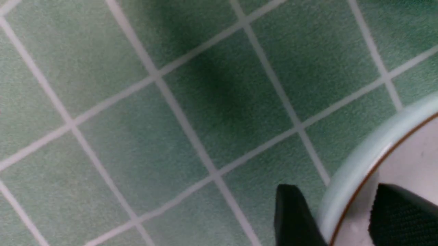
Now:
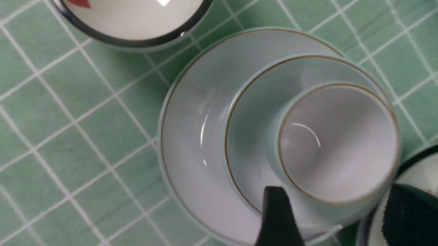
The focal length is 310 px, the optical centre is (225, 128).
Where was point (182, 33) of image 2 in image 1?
out of view
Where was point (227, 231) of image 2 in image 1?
out of view
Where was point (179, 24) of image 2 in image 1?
out of view
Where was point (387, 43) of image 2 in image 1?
out of view
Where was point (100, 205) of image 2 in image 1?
out of view
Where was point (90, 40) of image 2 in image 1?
out of view
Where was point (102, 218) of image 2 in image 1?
out of view
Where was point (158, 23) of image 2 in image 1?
out of view
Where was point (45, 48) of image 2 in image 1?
out of view
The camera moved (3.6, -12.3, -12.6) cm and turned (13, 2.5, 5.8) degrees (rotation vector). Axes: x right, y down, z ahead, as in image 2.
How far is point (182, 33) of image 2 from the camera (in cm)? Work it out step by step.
Same point in image 1: out of view, so can't triangulate
Depth by eye ≈ 20.2 cm
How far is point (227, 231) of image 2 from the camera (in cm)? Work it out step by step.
Same point in image 1: out of view, so can't triangulate
Depth by eye ≈ 24.6 cm
